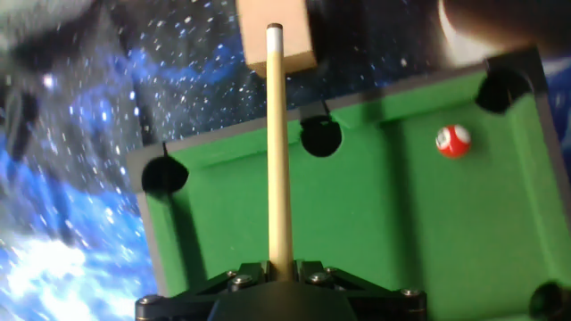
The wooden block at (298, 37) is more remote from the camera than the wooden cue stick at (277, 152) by sixteen centimetres.
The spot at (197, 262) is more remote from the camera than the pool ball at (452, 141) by six centimetres.
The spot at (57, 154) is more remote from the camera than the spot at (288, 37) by ten centimetres.
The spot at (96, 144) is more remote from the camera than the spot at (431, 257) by eleven centimetres.
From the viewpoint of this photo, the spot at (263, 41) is thirty-five centimetres away.
